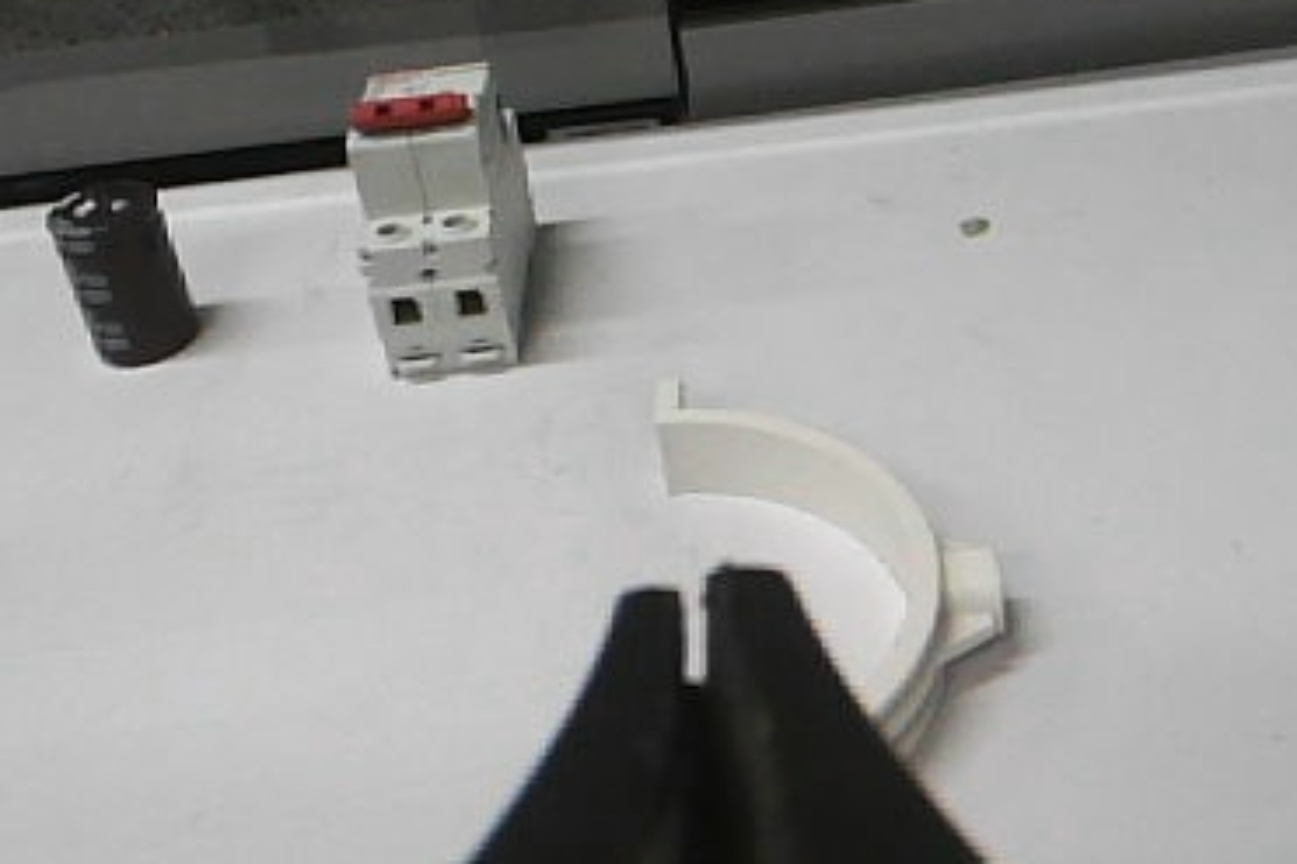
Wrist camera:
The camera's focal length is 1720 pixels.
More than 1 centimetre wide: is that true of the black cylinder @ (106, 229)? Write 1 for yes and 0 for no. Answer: 1
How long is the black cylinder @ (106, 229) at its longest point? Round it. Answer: Maybe 5 centimetres.
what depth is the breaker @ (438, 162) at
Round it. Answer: Maybe 45 centimetres.
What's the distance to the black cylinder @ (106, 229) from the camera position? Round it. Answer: Maybe 48 centimetres.
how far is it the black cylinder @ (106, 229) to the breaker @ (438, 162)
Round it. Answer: I'd say 10 centimetres.
